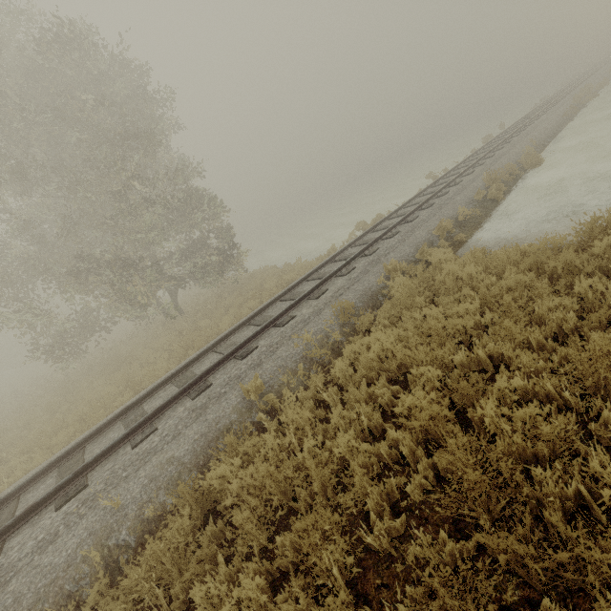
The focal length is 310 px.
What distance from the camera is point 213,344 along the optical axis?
9047 millimetres

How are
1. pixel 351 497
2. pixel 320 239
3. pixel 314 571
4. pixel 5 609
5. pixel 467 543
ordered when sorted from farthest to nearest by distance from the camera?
pixel 320 239, pixel 5 609, pixel 351 497, pixel 314 571, pixel 467 543

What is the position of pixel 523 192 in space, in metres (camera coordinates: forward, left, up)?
(11.72, -8.37, 4.34)

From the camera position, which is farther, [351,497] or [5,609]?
[5,609]

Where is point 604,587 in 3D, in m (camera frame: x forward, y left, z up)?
(2.28, -2.23, -2.11)

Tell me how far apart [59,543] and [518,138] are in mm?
24182

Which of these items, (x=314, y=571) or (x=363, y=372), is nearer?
(x=314, y=571)

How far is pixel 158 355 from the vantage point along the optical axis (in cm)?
1285

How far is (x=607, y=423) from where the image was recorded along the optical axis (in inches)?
122

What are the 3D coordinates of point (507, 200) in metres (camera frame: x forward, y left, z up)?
(11.33, -7.49, 3.91)

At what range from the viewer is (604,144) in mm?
12922

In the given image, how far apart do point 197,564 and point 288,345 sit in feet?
14.4

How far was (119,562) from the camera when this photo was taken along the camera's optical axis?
14.2 feet

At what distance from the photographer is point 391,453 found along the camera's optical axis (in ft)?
13.0

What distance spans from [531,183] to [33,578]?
57.5 feet

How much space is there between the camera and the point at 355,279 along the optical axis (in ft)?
30.2

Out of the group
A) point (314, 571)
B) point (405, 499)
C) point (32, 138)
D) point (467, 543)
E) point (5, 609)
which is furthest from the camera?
point (32, 138)

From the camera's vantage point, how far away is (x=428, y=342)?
554cm

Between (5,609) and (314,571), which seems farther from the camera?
(5,609)

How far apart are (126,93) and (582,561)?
18048 millimetres

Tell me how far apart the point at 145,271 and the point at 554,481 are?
14442 millimetres
